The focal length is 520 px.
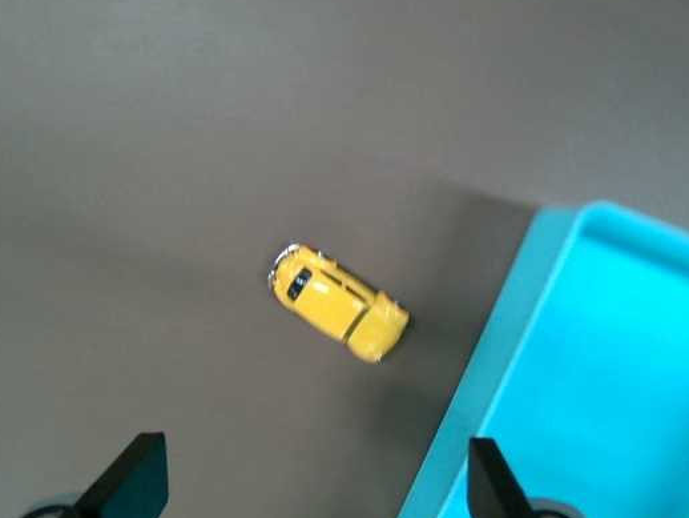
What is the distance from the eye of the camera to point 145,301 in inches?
16.16

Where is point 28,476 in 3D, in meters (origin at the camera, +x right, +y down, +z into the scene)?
(-0.271, 0.186, 0.443)

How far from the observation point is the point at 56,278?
411 millimetres

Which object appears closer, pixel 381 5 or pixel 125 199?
pixel 381 5

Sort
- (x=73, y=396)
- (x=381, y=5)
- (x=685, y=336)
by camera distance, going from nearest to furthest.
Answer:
(x=381, y=5)
(x=685, y=336)
(x=73, y=396)

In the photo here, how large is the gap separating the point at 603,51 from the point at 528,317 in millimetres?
219

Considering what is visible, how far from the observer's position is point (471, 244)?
39.0cm

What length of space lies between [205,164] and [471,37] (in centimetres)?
21.5

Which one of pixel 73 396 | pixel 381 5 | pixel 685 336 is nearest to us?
pixel 381 5

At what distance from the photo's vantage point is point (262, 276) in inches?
15.86

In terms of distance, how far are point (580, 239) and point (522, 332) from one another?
0.484 ft

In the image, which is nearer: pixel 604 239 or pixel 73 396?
pixel 604 239

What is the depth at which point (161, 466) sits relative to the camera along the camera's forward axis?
0.149 m

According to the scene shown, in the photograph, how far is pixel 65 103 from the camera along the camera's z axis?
386 millimetres

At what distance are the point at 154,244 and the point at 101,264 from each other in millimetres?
47

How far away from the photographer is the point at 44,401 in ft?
1.411

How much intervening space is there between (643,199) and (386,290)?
0.204m

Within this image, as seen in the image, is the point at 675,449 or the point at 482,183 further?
the point at 675,449

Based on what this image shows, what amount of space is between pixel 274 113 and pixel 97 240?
6.69 inches

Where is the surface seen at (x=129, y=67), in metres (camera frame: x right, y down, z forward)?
(-0.158, -0.141, 0.379)

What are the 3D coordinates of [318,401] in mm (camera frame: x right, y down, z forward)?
(-21, 116, 419)

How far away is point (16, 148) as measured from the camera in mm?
394

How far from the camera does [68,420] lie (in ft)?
1.417
